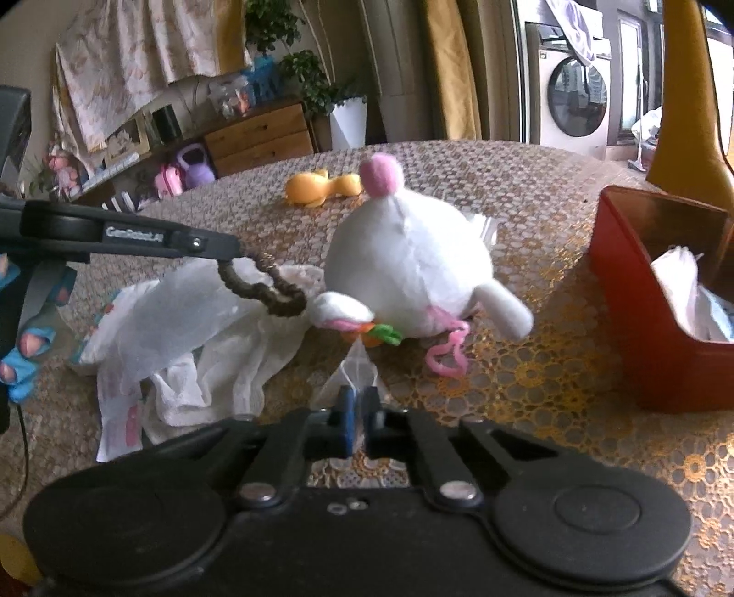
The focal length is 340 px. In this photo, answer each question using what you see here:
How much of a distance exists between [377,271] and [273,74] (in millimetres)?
1831

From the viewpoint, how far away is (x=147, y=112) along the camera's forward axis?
1.379 meters

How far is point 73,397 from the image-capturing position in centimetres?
24.1

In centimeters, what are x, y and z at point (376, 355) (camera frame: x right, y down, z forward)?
(1.0, 2.8, 22.2)

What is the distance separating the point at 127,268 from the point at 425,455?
49.5cm

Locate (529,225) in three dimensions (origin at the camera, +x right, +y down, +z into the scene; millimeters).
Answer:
(166, -86, 300)

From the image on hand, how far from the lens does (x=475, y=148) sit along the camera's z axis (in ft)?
1.558

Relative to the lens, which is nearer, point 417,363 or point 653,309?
point 653,309

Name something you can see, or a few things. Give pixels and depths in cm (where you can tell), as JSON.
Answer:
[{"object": "red box", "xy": [642, 330], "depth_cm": 15.2}, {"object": "white plush toy", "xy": [408, 271], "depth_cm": 17.5}, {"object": "small clear bag", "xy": [353, 367]}]

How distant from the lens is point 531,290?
23.8 cm

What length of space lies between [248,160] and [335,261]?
61.80 inches

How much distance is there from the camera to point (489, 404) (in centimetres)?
18.0

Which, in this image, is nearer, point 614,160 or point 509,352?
point 509,352

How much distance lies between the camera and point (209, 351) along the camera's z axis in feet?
0.754

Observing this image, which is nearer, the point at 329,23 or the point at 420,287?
the point at 420,287

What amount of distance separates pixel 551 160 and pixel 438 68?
3.693 ft

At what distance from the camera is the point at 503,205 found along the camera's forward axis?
334mm

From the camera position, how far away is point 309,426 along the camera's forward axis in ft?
0.307
